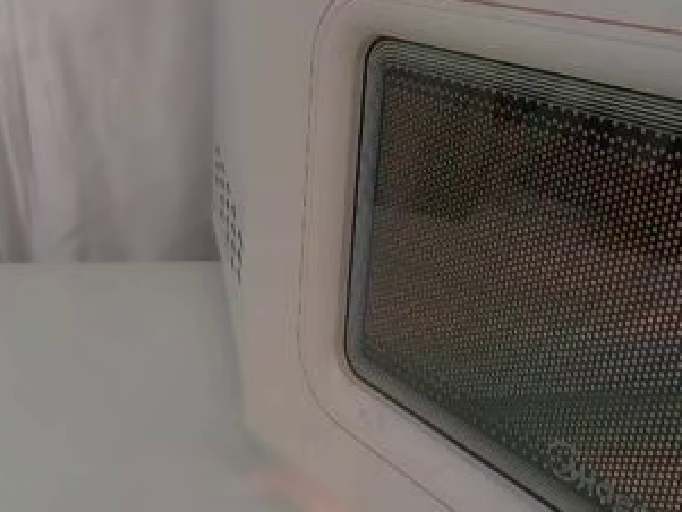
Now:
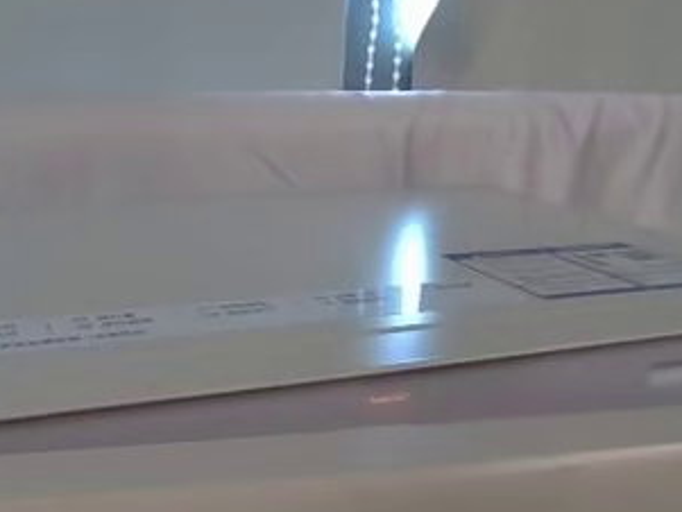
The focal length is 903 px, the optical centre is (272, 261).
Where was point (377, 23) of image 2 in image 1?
out of view
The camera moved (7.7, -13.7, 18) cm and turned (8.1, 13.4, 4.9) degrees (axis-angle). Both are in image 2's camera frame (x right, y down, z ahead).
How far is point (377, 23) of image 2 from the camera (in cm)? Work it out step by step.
Same point in image 1: out of view, so can't triangulate
Estimated depth ≈ 79.6 cm
